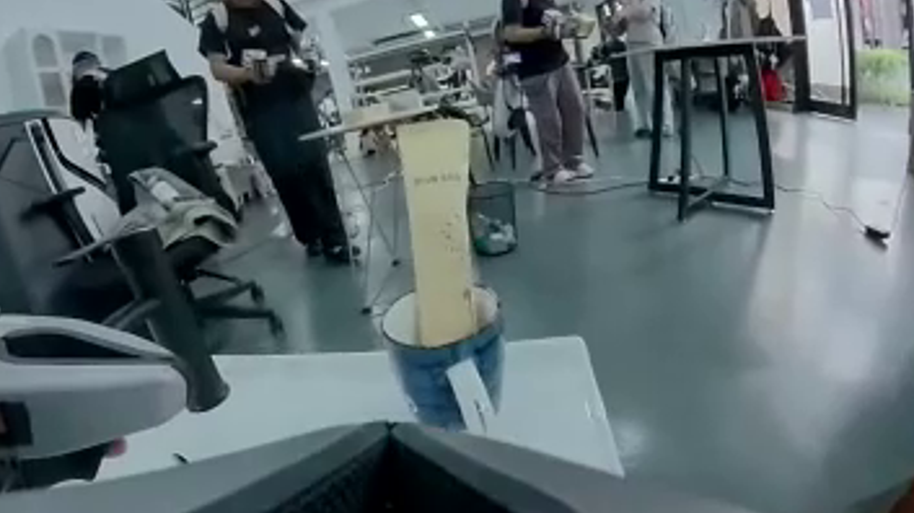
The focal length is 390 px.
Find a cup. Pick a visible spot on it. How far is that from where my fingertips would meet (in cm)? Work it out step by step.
Where the fingertips would meet: at (377, 422), depth ~ 10.7 cm
Cup: at (451, 387), depth ~ 20.8 cm
Ahead = object depth - fingertip depth = 20.8 - 10.7 = 10.1 cm
Right of the fingertips ~ 3.5 cm
Down from the fingertips ~ 3.0 cm
Distance = sqrt(ahead**2 + right**2 + down**2) = sqrt(10.1**2 + 3.5**2 + 3.0**2) = 11.1 cm
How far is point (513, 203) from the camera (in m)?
1.60
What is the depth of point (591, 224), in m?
1.71
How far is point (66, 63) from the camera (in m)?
2.15
